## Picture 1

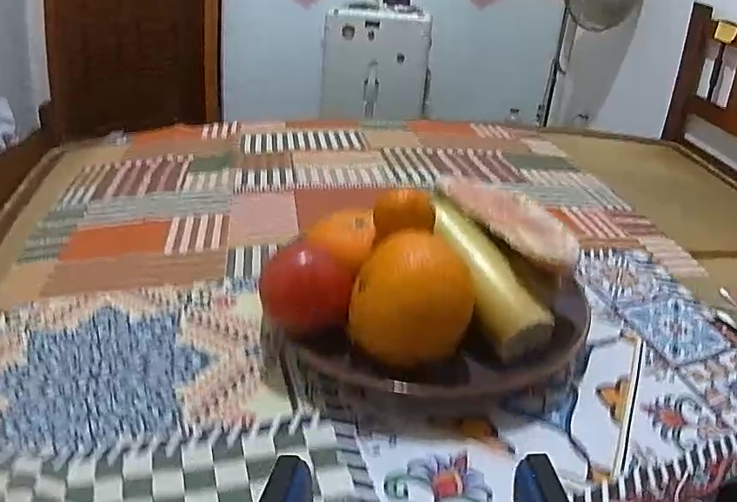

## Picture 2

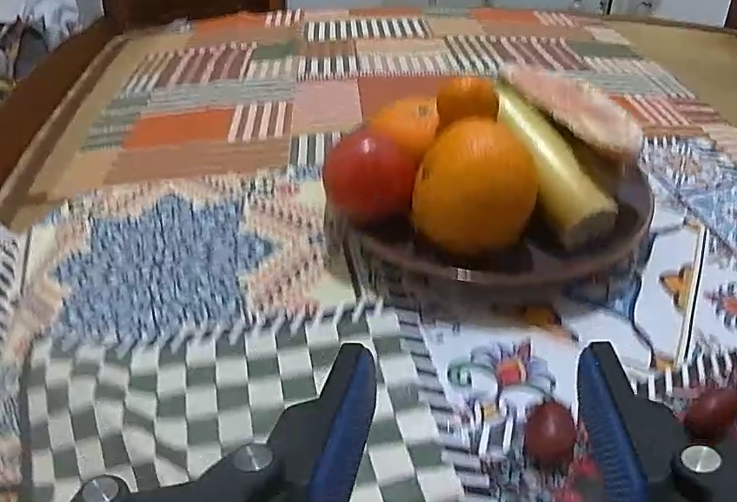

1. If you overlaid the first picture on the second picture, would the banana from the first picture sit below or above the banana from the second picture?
below
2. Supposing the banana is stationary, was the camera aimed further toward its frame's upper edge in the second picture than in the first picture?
no
